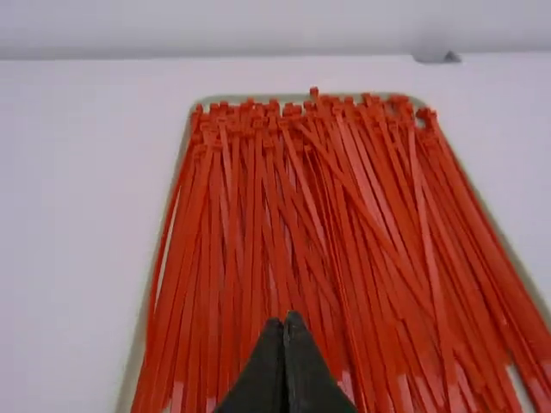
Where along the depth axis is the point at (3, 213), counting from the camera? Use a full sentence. From the viewpoint of this photo, the point at (3, 213) is 273 millimetres away.
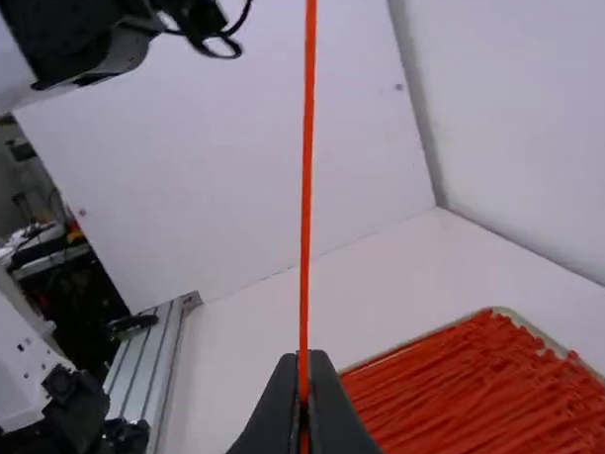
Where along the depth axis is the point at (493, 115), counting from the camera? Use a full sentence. From the viewpoint of this photo, the point at (493, 115) is 671 millimetres away.
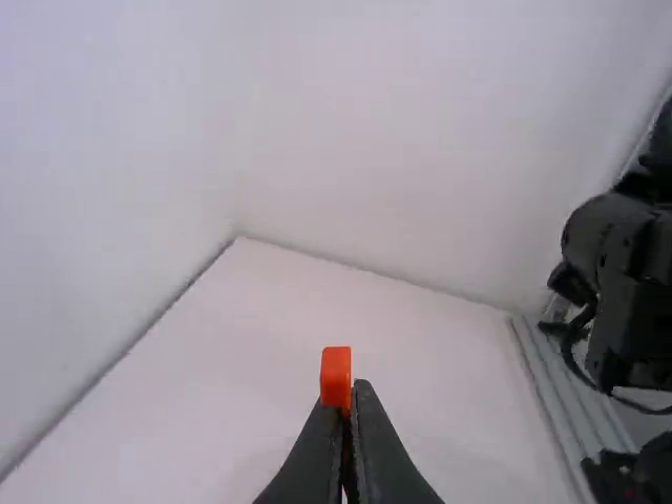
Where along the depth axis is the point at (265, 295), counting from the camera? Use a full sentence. From the viewpoint of this photo, the point at (265, 295) is 827 millimetres away.
